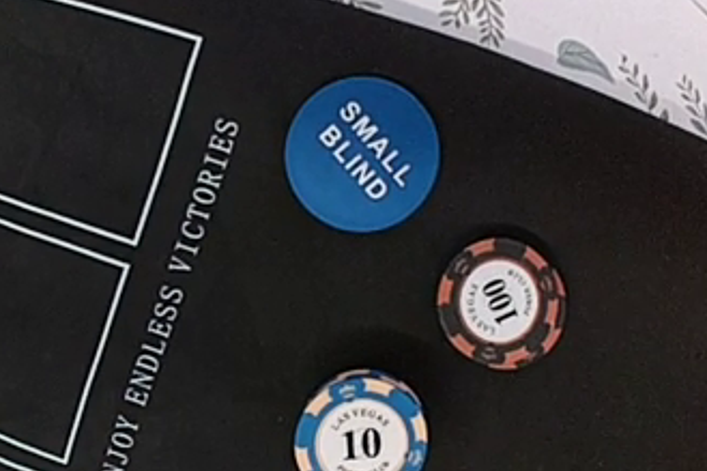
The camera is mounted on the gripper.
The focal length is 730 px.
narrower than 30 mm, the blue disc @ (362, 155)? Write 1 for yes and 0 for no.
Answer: 0
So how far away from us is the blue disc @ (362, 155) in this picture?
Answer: 225 mm
